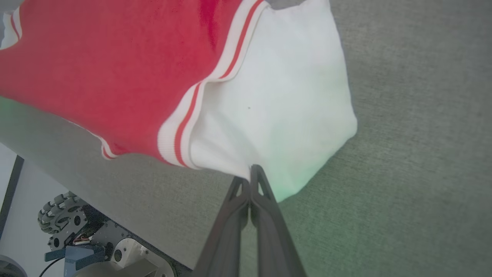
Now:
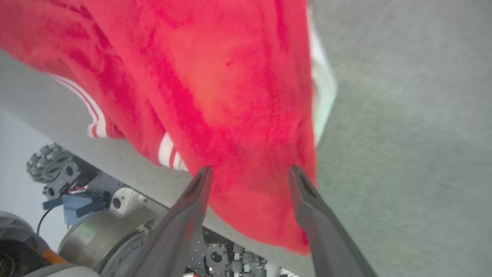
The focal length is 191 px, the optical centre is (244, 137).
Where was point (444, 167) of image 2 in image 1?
[449, 191]
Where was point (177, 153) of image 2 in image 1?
moved
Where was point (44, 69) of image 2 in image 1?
[65, 119]
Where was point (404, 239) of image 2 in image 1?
out of view
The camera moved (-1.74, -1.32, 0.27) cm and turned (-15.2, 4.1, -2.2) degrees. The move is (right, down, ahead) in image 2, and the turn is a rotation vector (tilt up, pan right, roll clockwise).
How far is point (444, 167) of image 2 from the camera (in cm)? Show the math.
In image 1: (449, 191)
Lens distortion: too large to triangulate
Estimated depth ≈ 11.7 cm
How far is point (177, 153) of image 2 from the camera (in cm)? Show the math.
In image 1: it moved, so can't triangulate
Estimated depth ≈ 14.7 cm
